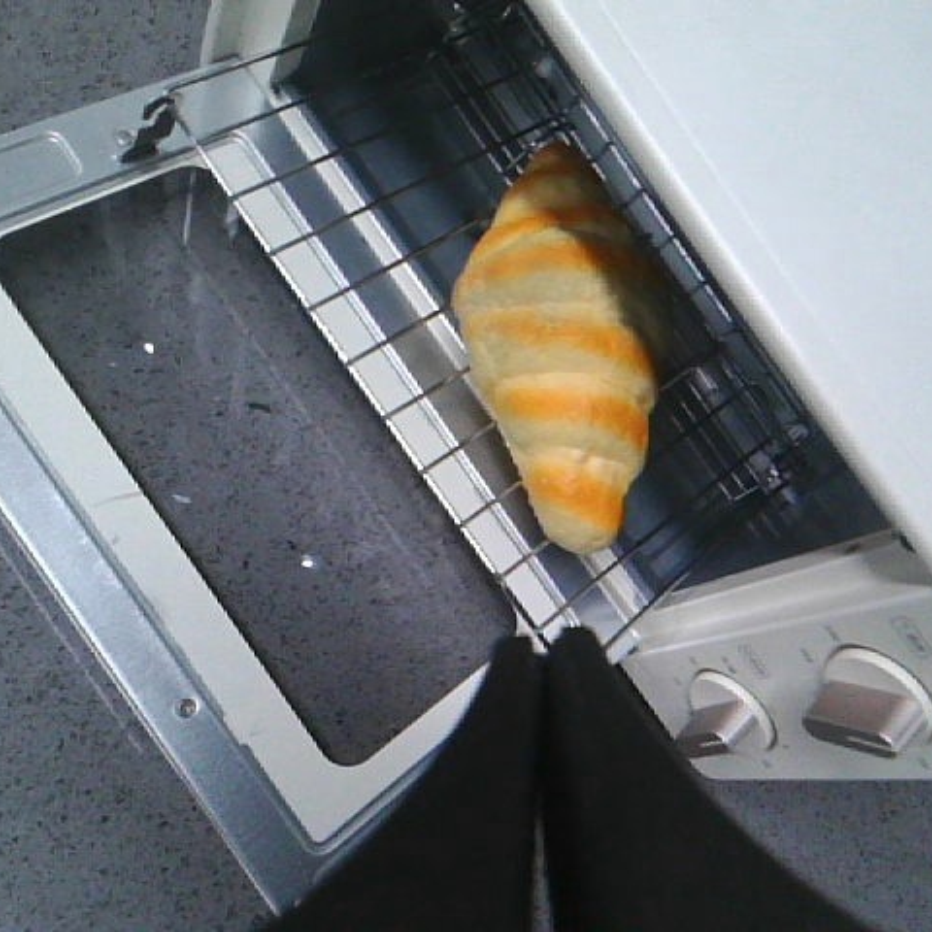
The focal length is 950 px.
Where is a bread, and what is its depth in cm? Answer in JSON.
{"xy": [560, 292], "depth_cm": 31.5}
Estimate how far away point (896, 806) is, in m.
0.46
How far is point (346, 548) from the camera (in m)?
0.38
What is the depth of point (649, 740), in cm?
8.6
